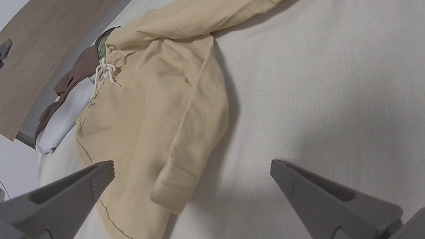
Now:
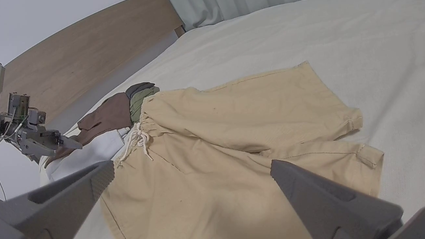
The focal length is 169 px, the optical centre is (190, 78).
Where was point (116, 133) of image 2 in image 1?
[88, 80]
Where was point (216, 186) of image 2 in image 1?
[176, 74]
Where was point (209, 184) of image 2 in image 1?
[169, 75]
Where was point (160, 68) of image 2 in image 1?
[126, 14]
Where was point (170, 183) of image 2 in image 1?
[134, 95]
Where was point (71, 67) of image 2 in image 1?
[39, 43]
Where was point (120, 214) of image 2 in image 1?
[92, 148]
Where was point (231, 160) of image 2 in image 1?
[191, 44]
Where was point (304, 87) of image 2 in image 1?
out of view
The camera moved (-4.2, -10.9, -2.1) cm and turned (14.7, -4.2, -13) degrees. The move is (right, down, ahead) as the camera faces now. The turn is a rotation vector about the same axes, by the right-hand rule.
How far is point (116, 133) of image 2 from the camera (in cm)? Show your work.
Same point in image 1: (88, 80)
Lens distortion: too large to triangulate
Depth ≈ 46.8 cm
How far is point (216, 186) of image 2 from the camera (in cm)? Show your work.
Same point in image 1: (176, 74)
Lens distortion: too large to triangulate
Depth ≈ 21.1 cm
